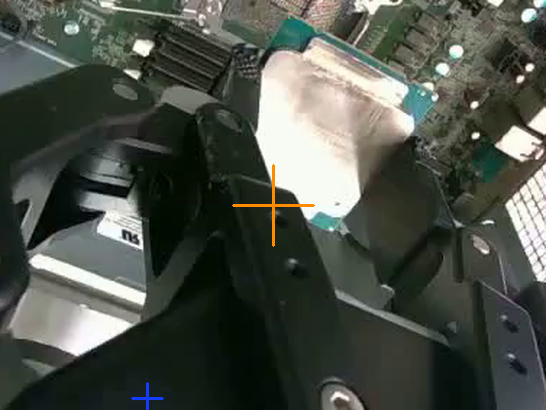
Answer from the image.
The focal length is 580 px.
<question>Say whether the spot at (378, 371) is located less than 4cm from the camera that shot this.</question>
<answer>No</answer>
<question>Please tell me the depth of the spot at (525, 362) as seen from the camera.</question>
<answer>About 8.6cm</answer>
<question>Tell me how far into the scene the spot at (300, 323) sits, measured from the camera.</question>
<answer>About 7.0cm</answer>
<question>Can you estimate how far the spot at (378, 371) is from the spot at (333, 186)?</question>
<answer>About 8.2cm</answer>
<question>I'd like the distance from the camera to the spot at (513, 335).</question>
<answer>About 9.0cm</answer>
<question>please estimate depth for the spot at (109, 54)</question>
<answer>About 32.4cm</answer>
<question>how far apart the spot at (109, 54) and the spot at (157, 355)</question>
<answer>About 28.9cm</answer>
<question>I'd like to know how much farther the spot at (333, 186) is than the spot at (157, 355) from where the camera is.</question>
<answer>About 9.0cm</answer>
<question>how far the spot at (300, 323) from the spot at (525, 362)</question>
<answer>About 3.9cm</answer>
